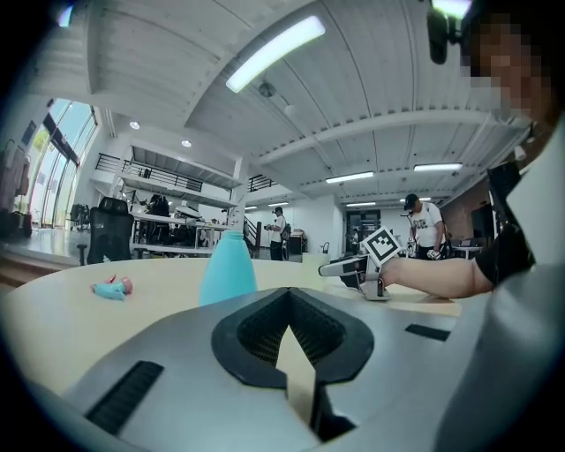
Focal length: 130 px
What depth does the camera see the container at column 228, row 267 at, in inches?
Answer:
I'd estimate 5.2 inches.
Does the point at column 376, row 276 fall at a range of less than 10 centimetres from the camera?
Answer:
No
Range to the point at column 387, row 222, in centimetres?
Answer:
Looks like 478.3 centimetres.
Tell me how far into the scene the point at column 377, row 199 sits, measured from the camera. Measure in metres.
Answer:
Looks like 4.654 metres.
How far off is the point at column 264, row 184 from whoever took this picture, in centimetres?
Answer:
Depth: 555.7 centimetres.
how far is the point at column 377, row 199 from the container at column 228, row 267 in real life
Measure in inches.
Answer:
My estimate is 234.5 inches.
